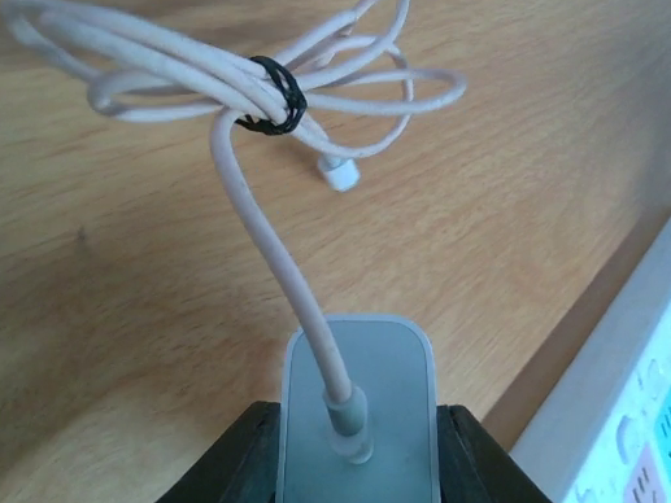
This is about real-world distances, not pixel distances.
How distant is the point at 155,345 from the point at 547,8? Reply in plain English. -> Around 24.6 cm.
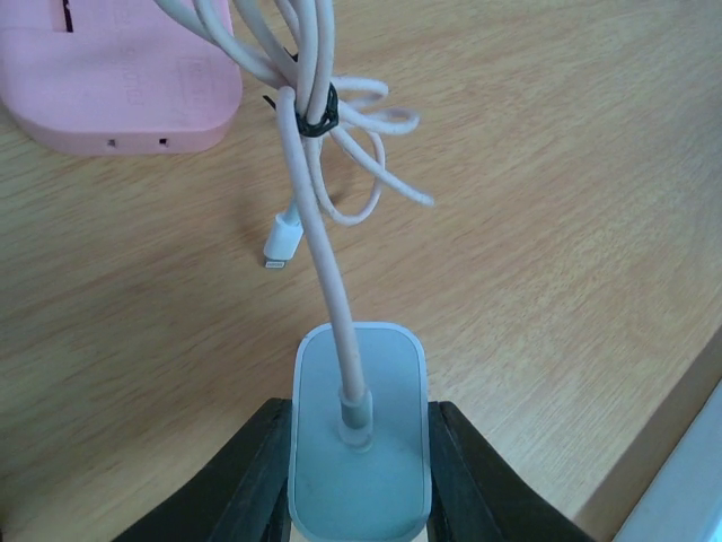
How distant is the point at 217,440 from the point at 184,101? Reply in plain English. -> Around 9.3 cm.
